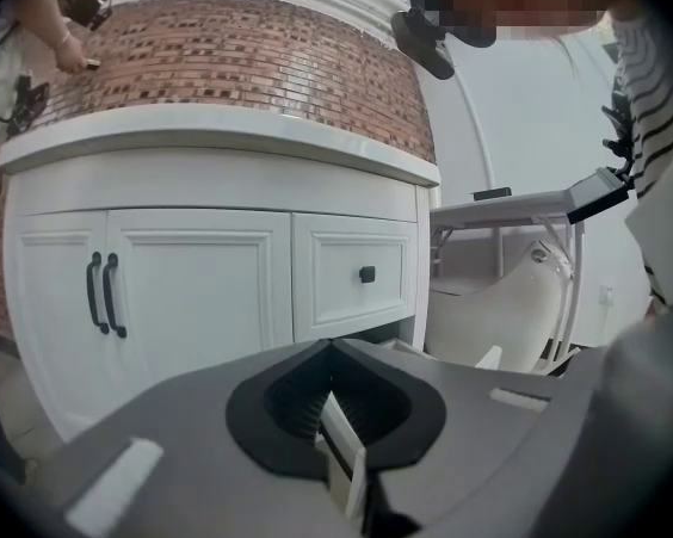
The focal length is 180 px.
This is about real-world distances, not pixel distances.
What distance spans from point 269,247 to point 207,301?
119 millimetres

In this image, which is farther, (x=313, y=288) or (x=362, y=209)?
(x=362, y=209)

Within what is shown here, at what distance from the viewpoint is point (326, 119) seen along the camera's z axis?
743 millimetres

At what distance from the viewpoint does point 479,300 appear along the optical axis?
0.567 metres

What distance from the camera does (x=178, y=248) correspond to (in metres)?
0.197

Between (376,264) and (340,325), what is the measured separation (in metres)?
0.133

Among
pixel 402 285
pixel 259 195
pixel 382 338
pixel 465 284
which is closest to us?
pixel 259 195

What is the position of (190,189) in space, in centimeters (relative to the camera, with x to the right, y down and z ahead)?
(-20.3, -10.8, 19.2)

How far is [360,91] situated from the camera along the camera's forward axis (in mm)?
820

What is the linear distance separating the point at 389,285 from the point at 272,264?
0.777 ft

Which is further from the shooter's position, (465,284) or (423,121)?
(423,121)

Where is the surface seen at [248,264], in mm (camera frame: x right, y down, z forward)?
(-126, -6, 244)

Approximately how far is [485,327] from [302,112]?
1.218 m

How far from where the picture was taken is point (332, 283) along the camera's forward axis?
30.7 cm

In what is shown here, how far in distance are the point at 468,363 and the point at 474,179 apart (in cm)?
112.0

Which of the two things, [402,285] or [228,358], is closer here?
[228,358]

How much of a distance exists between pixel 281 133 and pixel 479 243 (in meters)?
1.212

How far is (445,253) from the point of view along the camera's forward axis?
44.92 inches

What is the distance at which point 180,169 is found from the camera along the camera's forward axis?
0.181m

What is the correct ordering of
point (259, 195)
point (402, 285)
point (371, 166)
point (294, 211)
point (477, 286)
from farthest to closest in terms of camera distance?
1. point (477, 286)
2. point (402, 285)
3. point (371, 166)
4. point (294, 211)
5. point (259, 195)

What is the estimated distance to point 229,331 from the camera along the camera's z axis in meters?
0.239

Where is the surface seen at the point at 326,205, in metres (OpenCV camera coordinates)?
(-0.017, -0.106, 0.288)

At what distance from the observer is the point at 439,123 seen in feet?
3.547
